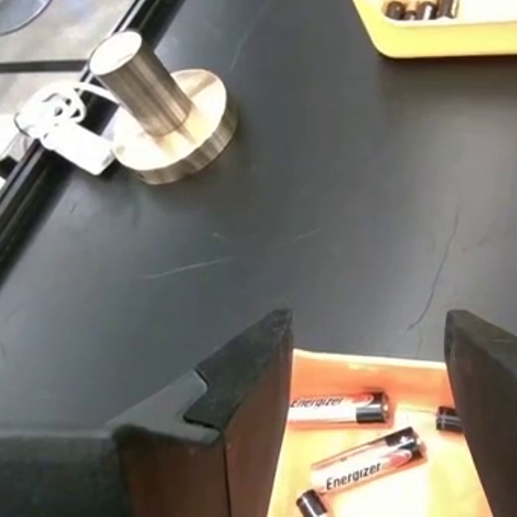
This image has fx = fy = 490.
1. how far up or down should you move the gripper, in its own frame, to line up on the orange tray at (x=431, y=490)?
Go 126 millimeters down.
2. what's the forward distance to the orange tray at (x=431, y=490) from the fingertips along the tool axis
Something like 78 millimeters.
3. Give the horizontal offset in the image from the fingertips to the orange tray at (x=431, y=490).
For the orange tray at (x=431, y=490): 38 millimeters right.
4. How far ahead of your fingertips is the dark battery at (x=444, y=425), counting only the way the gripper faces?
It's 93 millimeters.
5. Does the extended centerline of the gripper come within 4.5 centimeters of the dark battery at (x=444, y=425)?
No.
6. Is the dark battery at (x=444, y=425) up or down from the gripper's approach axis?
Move the gripper down.
